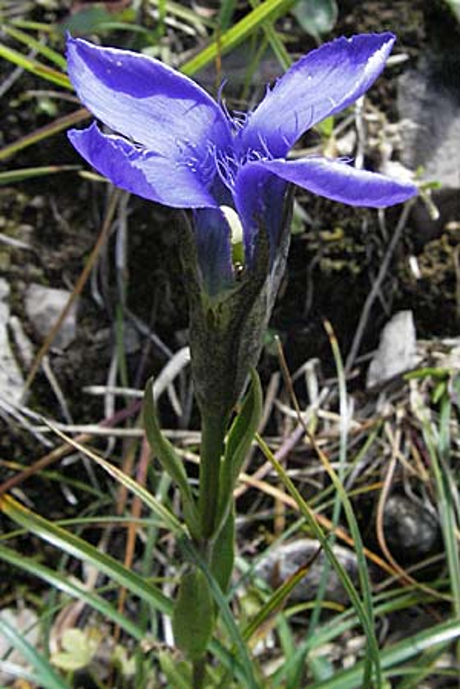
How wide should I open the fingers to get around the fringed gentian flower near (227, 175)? Somewhere near 0.042m.
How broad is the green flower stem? About 0.003m across.
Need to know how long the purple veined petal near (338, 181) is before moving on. It comes to about 0.019m.
